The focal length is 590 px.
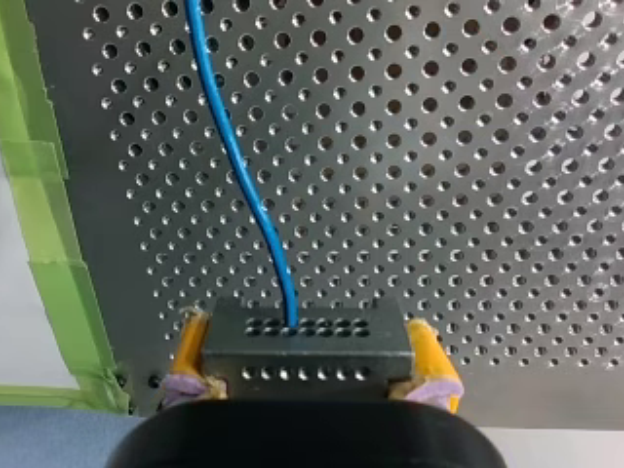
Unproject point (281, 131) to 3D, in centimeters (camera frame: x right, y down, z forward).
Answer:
(-1.8, -6.1, 35.1)

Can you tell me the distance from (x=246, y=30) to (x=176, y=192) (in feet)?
0.37

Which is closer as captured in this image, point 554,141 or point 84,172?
point 554,141

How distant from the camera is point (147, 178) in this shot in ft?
1.25

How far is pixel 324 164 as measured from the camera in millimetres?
359

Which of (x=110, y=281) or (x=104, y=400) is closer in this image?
(x=110, y=281)

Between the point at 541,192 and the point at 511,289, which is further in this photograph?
the point at 511,289

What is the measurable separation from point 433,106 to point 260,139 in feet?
0.34

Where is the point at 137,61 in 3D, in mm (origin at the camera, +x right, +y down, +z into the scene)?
(-100, -99, 339)

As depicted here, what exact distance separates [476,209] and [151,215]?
0.21 meters

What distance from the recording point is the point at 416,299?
40.2 centimetres

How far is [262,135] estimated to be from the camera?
0.35m

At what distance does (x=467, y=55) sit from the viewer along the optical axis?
319 mm

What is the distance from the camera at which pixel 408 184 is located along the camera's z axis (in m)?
0.36

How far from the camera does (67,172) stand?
0.38 m

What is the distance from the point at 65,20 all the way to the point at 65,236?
146mm

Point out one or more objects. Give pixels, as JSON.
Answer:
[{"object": "connector", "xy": [305, 338]}]

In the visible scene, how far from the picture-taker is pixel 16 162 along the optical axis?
381 mm
